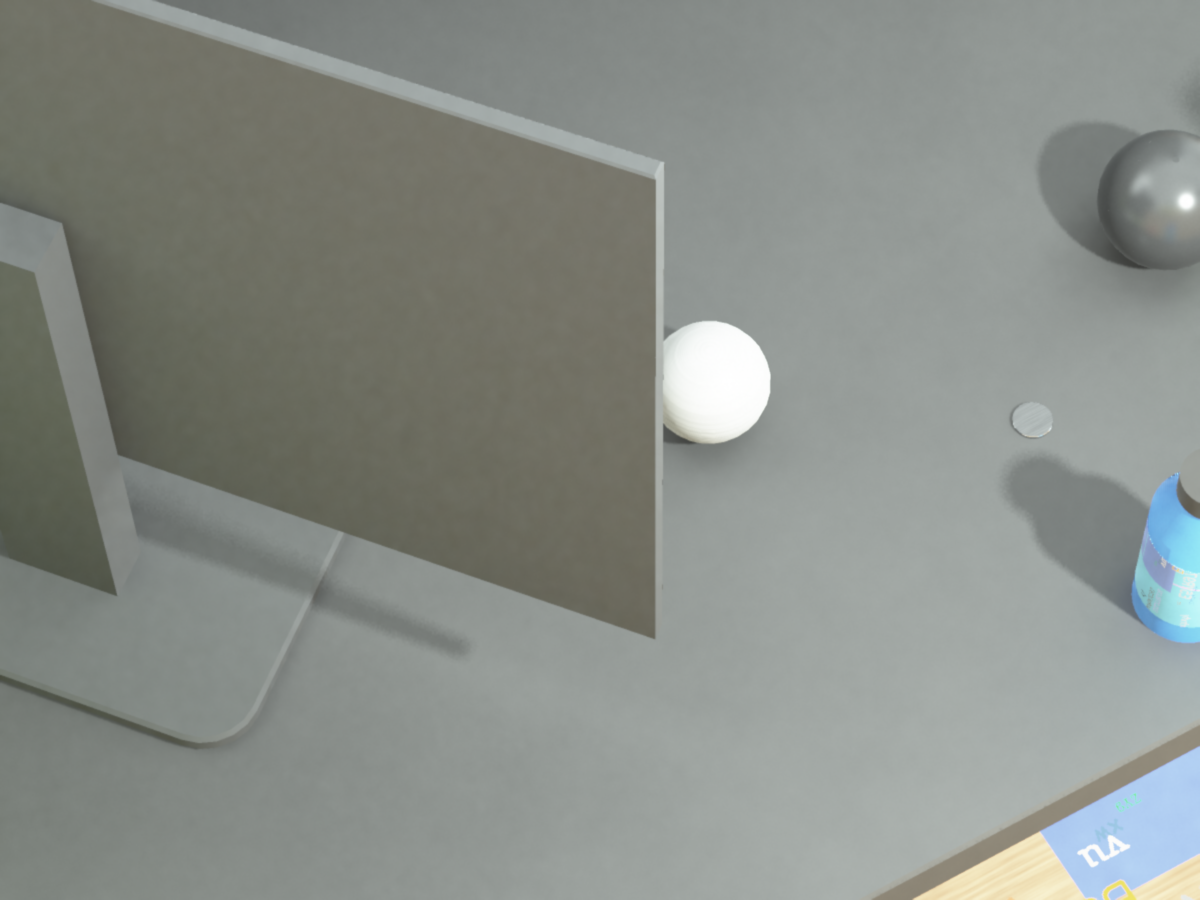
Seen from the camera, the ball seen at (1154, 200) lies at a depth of 1.77 m.
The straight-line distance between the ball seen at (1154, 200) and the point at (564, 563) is 0.37 m.
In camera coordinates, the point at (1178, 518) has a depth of 1.65 m.
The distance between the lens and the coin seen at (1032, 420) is 1.78 m.
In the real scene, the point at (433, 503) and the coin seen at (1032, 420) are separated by 0.33 m, point to point.
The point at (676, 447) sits 1.77 m from the camera.
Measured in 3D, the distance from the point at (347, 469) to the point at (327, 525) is 0.06 m.
